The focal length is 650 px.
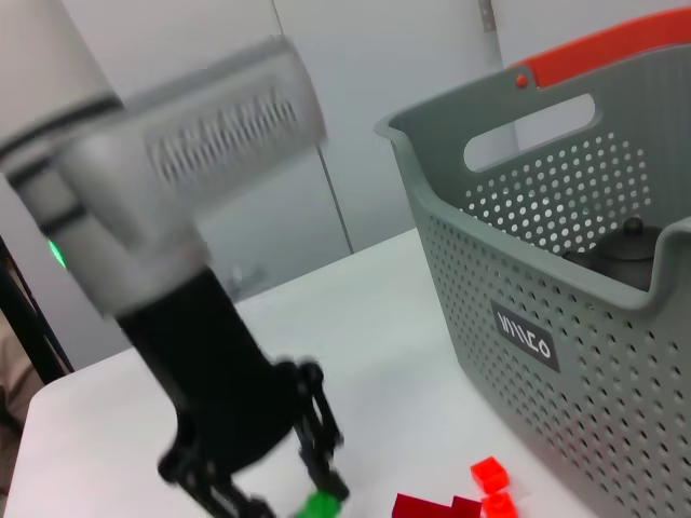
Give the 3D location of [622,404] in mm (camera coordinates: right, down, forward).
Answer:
(110, 57, 268)

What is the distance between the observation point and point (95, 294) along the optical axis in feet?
0.900

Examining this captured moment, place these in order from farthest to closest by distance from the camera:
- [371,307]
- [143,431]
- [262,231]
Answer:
[262,231] > [371,307] > [143,431]

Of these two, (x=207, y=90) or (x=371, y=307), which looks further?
(x=371, y=307)

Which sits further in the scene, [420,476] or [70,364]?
[70,364]

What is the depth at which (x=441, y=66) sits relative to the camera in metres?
0.770

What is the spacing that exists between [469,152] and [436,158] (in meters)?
0.370

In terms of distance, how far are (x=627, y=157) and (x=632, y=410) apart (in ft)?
0.968

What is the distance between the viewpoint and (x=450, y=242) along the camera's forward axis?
369mm

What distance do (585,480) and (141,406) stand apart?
1.295ft

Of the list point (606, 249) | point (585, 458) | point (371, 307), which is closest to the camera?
point (585, 458)

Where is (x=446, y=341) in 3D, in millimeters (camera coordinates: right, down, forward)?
(76, 64, 528)

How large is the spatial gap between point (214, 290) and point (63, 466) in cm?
32.5

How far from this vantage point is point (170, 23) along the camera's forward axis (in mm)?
697

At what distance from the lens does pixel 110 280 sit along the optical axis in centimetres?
27.0

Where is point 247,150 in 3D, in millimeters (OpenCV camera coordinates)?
(-43, -46, 269)

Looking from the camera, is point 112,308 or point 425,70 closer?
point 112,308

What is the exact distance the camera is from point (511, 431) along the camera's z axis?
41.7cm

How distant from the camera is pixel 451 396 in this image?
46.5 cm

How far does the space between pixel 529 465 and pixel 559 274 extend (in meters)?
0.179

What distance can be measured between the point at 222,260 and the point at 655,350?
64.2cm

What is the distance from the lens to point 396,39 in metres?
0.749

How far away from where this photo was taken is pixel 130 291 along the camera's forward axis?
274 mm
